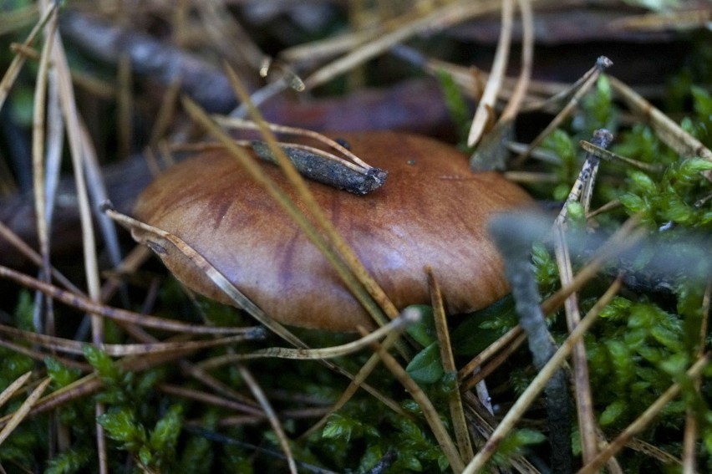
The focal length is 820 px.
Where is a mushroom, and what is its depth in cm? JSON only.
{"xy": [370, 225], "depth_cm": 13.3}
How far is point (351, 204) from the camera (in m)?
0.136
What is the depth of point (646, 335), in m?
0.135
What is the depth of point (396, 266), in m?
0.131
